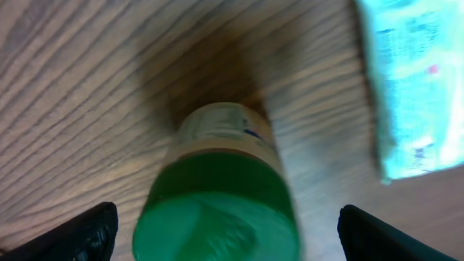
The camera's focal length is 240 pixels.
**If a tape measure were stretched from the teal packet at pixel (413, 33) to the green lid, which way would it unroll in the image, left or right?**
left

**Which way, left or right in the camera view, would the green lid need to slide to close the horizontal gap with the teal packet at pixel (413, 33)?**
right

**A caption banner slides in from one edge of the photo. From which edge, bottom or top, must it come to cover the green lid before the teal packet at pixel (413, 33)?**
bottom

